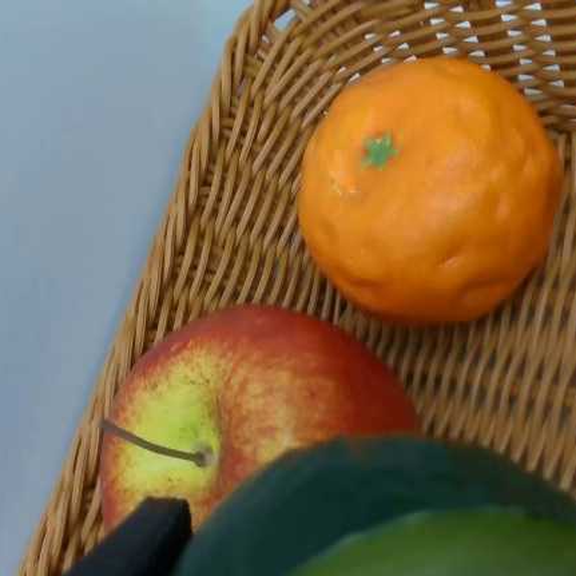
Give the pixel coordinates of a red apple.
(241, 402)
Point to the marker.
No marker in view, so I can't say.
How wide is the orange tangerine at pixel (429, 187) from the gripper's point of view?
The orange tangerine at pixel (429, 187) is approximately 6.3 cm in width.
